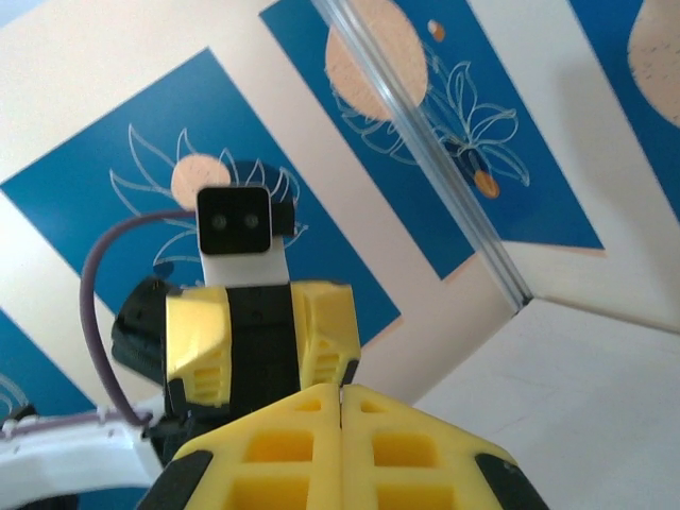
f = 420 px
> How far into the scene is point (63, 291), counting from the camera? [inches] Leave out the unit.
27.5
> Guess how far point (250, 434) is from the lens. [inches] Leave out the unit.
2.7
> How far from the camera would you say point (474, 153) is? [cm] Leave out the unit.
72.9
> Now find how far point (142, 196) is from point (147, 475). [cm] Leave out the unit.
51.9
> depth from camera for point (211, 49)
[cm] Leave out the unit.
72.6
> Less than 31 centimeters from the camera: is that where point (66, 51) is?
nope
